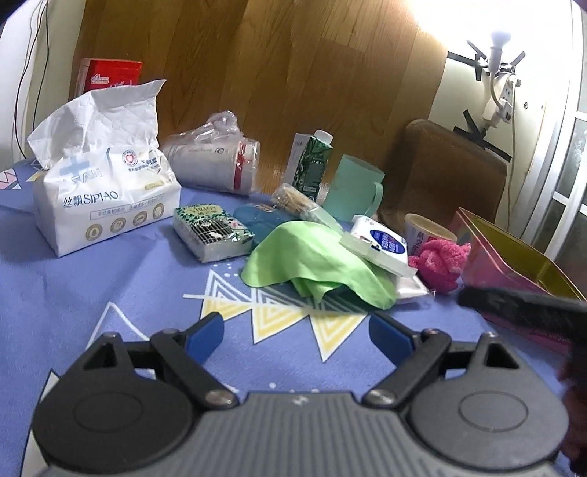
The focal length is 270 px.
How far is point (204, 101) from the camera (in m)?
0.421
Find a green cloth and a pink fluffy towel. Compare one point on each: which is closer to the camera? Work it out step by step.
Green cloth: pixel (312, 262), depth ≈ 21.7 cm
Pink fluffy towel: pixel (440, 262), depth ≈ 28.5 cm
Comparison: 21.7 < 28.5
Closer: green cloth
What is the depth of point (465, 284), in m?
0.334
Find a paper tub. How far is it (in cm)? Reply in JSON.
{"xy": [427, 227], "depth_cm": 34.9}
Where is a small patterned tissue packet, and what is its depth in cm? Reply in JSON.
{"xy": [212, 230], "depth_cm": 23.0}
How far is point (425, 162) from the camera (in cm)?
49.8
